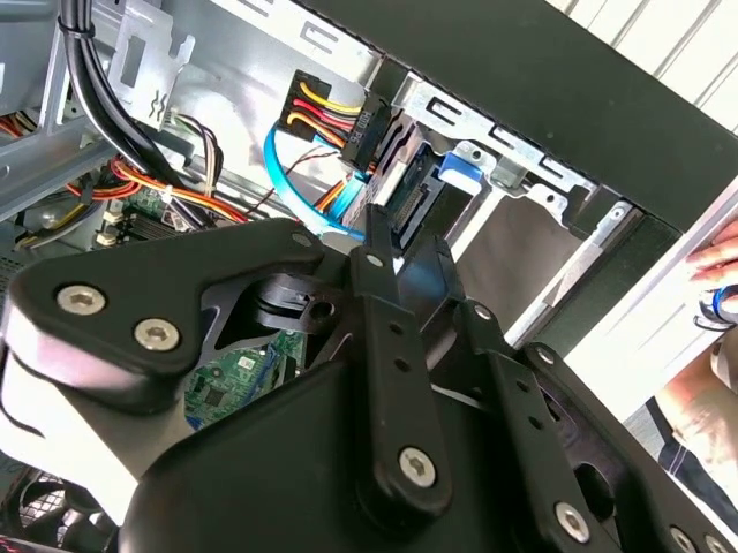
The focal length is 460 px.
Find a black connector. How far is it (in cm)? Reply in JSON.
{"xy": [373, 123], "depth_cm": 14.5}
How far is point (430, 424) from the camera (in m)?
0.073
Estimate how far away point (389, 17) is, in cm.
13.6
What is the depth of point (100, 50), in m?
0.284
